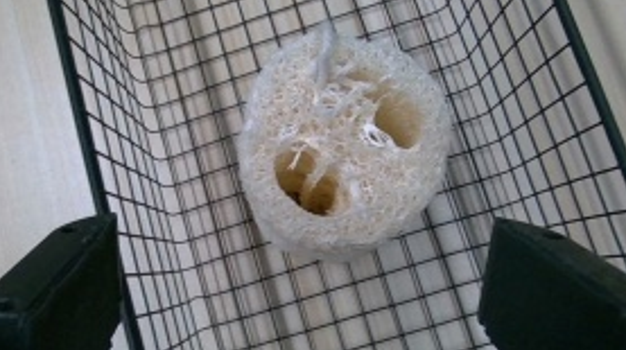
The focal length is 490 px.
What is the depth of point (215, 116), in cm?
22.8
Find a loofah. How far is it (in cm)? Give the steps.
Location: (344, 136)
Endpoints: (247, 117), (440, 181)
Size in pixels = √((440 - 247)² + (181 - 117)²) = 203 px
Actual size ≈ 5.8 cm
Distance from the camera = focal length × actual size / size in pixels = 490 × 5.8 / 203 = 14.0 cm
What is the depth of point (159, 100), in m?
0.233
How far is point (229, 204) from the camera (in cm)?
22.3
